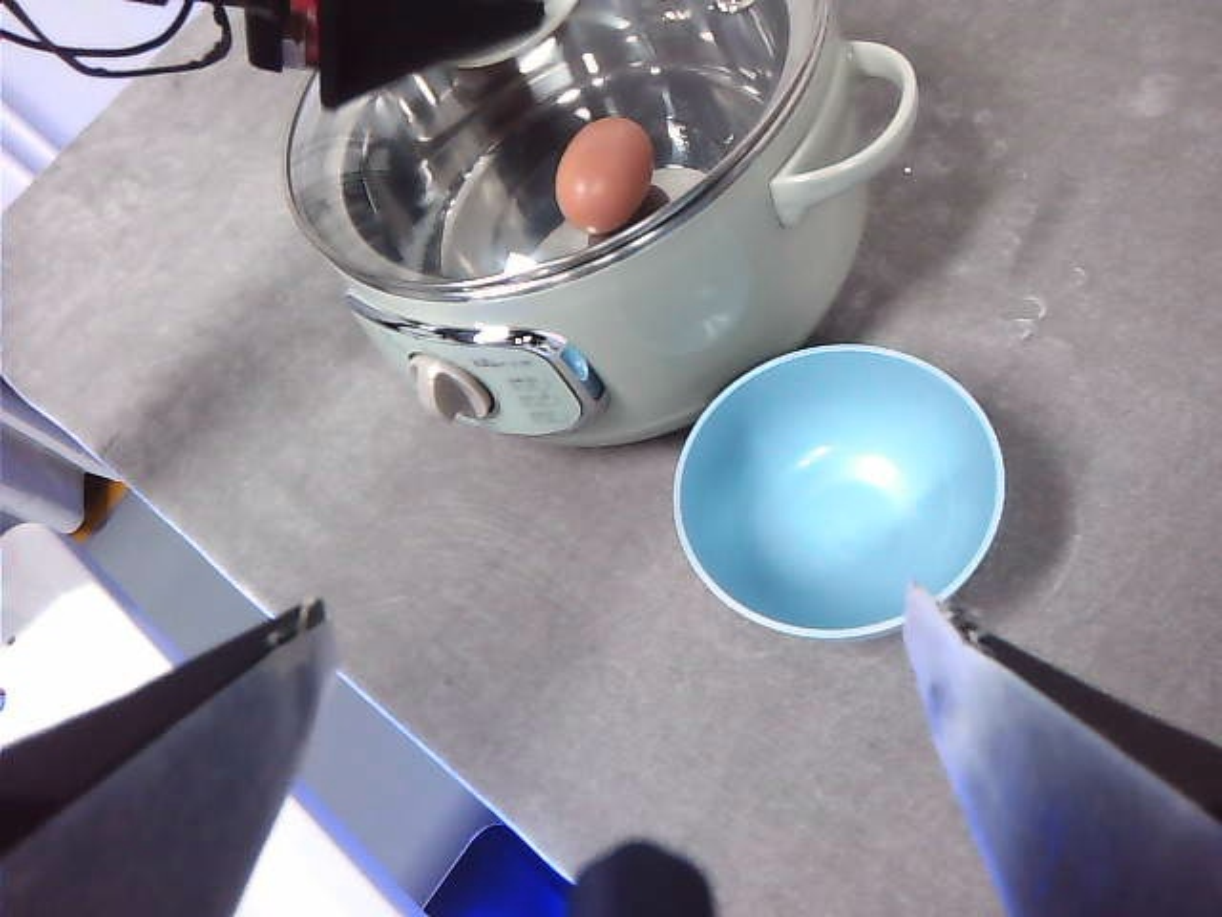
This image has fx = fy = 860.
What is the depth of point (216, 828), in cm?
9.9
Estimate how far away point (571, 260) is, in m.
0.302
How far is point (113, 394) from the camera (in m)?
0.569
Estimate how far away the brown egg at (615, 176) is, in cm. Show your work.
Physical size ≈ 4.5 cm
Edge pixels: (556, 176), (652, 176)
Size in the image = 652 - 556 = 96 px
Depth = focal length × physical size / size in the image = 860 × 4.5 / 96 = 40.3 cm
